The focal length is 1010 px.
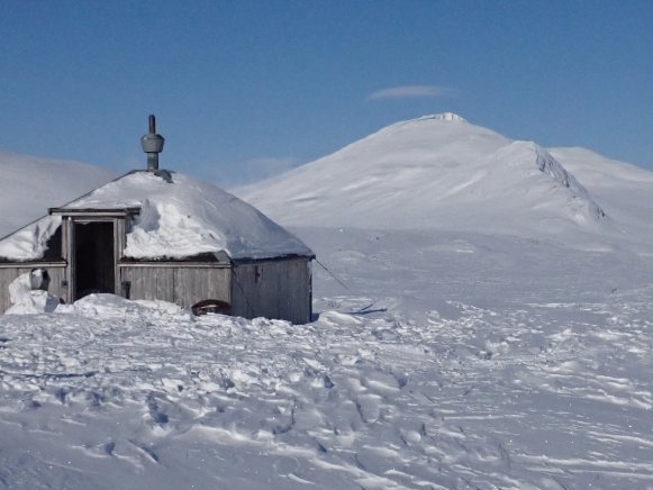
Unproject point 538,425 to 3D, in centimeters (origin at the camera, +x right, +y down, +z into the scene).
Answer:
(193, 164, 899)

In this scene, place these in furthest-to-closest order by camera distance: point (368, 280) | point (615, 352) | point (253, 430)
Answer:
point (368, 280), point (615, 352), point (253, 430)

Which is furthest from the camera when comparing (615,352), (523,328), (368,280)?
(368,280)

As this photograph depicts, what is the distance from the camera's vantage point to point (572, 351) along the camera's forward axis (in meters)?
14.6

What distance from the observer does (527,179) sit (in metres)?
73.8

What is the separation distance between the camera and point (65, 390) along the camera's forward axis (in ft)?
28.1

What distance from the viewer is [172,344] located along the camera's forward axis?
12433 millimetres

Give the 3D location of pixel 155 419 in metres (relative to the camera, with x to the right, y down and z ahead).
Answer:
(-1.32, 1.35, 7.90)

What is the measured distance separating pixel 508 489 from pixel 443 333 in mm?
9131

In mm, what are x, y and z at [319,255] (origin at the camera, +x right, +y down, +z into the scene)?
(-282, 477, 44865)

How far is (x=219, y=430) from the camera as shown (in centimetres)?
781

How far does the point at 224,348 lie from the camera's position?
12222 mm

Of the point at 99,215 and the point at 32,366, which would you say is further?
the point at 99,215

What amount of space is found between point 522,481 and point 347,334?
7.92 metres

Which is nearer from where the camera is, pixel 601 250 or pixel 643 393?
pixel 643 393

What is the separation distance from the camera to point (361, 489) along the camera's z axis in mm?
6647

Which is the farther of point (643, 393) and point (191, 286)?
point (191, 286)

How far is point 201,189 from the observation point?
60.2 feet

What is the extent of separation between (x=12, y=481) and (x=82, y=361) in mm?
4630

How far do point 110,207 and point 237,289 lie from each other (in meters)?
2.58

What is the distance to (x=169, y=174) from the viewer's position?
18.4 meters

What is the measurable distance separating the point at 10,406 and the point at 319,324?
28.2 feet

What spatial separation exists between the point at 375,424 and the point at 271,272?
8.55 m
